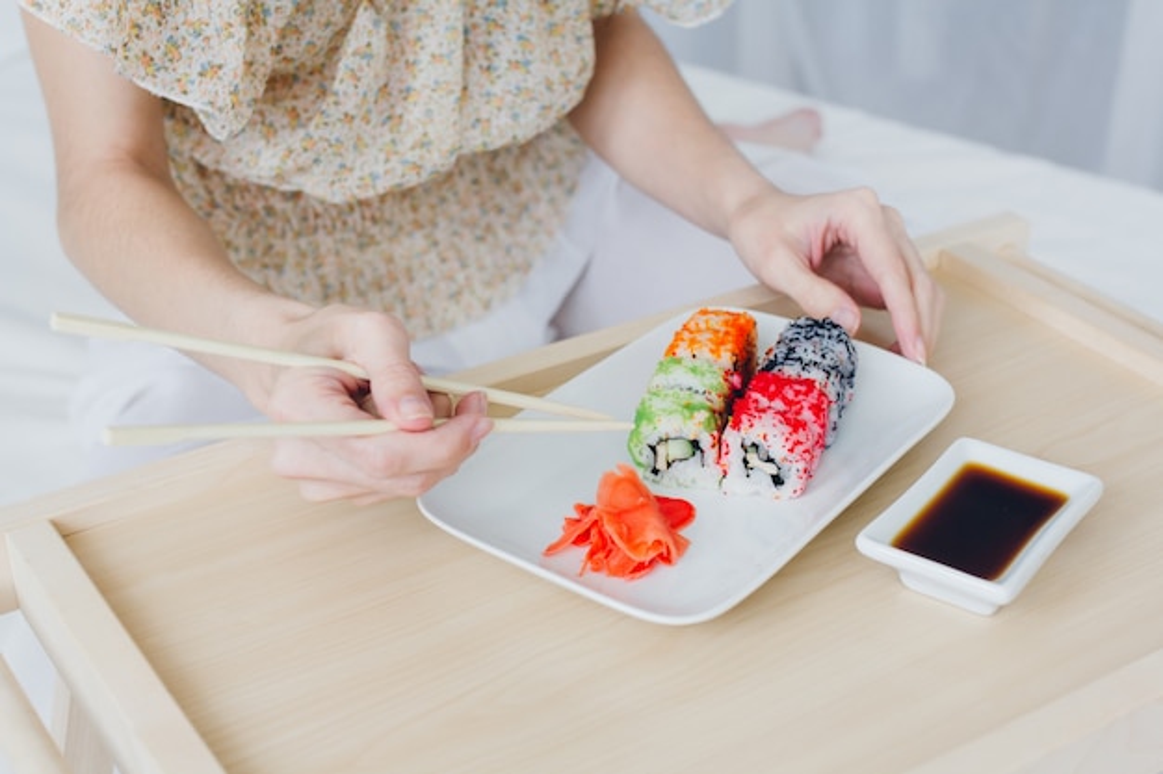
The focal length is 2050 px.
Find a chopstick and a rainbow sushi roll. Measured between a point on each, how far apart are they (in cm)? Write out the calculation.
Chopstick: at (294, 357), depth ≈ 74.6 cm
Rainbow sushi roll: at (788, 411), depth ≈ 79.6 cm
Difference across the image ≈ 18.6 cm
Depth difference = 79.6 − 74.6 = 5.0 cm
Straight-line distance = √(difference across the image² + depth difference²) = √(18.6² + 5.0²) = 19.3 cm
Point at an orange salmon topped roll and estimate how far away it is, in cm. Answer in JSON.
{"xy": [693, 398], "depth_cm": 81.3}
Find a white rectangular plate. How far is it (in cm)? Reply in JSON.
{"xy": [721, 526], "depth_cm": 78.5}
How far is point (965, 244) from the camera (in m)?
0.990
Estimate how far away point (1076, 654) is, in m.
0.720
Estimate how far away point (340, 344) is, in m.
0.767
